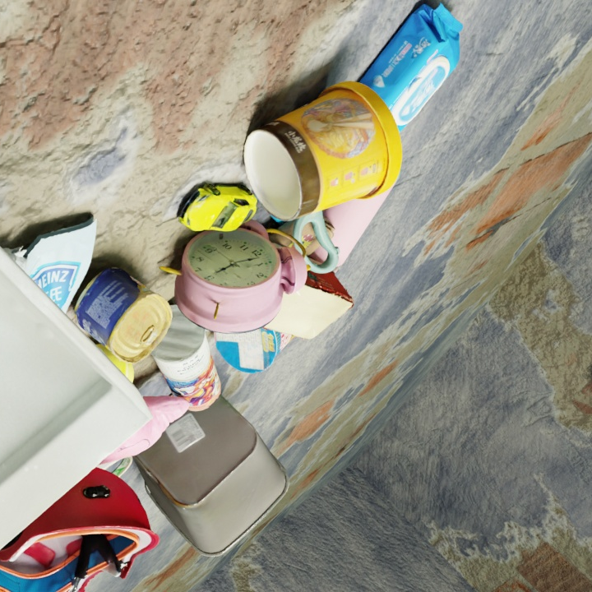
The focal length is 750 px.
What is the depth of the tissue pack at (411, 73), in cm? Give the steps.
Edge pixels: (453, 16), (383, 102)
Physical size ≈ 12.0 cm
Apparent size = √((453 - 383)² + (102 - 16)²) = 111 px
Depth = focal length · physical size / apparent size = 750 · 12.0 / 111 = 81.1 cm
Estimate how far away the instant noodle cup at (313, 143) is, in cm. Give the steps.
Edge pixels: (245, 172), (397, 128)
Physical size ≈ 15.6 cm
Apparent size = √((397 - 245)² + (172 - 128)²) = 158 px
Depth = focal length · physical size / apparent size = 750 · 15.6 / 158 = 74.1 cm
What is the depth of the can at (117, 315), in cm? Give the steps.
Edge pixels: (84, 288), (161, 341)
Physical size ≈ 9.2 cm
Apparent size = √((161 - 84)² + (341 - 288)²) = 93 px
Depth = focal length · physical size / apparent size = 750 · 9.2 / 93 = 74.2 cm
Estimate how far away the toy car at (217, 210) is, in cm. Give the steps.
Edge pixels: (179, 207), (257, 207)
Physical size ≈ 7.9 cm
Apparent size = 257 - 179 = 78 px
Depth = focal length · physical size / apparent size = 750 · 7.9 / 78 = 76.0 cm
